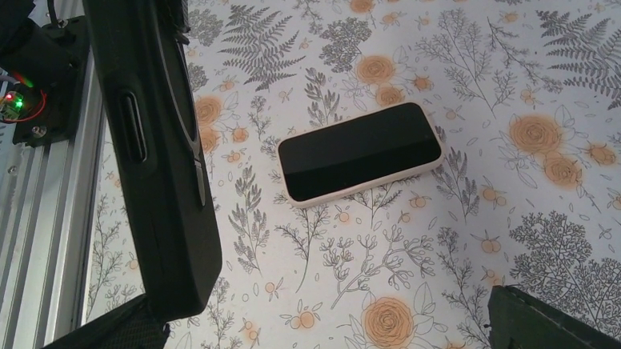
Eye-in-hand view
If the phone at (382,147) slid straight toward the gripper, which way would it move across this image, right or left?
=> Left
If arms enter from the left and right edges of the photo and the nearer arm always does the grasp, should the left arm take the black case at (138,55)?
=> Yes
